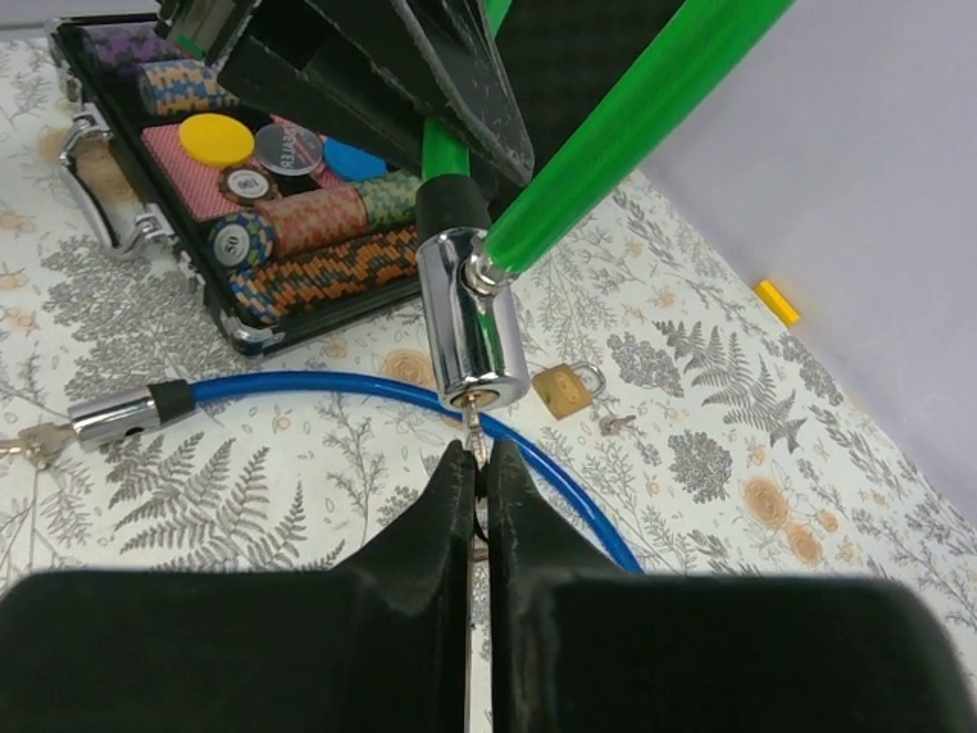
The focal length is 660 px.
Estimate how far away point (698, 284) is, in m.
0.618
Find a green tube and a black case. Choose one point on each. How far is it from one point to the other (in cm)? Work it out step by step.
Green tube: pixel (606, 156), depth ≈ 10.9 cm
Black case: pixel (113, 118), depth ≈ 43.1 cm
Gap across the image ≈ 29.6 cm
Depth gap = 43.1 - 10.9 = 32.2 cm
Total distance = √(gap across the image² + depth gap²) = √(29.6² + 32.2²) = 43.7 cm
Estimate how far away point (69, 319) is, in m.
0.389
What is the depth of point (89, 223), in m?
0.422
